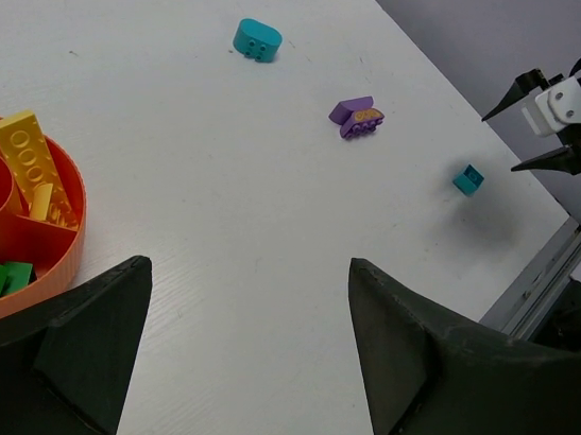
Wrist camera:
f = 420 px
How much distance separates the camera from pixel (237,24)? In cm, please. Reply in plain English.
The camera sees pixel (237,24) at a depth of 61.0 cm.

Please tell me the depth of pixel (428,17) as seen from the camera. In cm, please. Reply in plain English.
The camera is separated from pixel (428,17) by 81.8 cm.

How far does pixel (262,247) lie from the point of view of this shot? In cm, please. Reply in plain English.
From where the picture was taken, pixel (262,247) is about 45.1 cm away.

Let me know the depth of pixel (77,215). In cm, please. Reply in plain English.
The distance from the camera to pixel (77,215) is 32.2 cm.

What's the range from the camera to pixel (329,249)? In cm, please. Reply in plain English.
The camera sees pixel (329,249) at a depth of 48.8 cm.

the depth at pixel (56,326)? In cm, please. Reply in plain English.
Looking through the camera, pixel (56,326) is about 8.1 cm away.

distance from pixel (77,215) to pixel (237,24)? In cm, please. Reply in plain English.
Measured point to point, pixel (77,215) and pixel (237,24) are 41.4 cm apart.

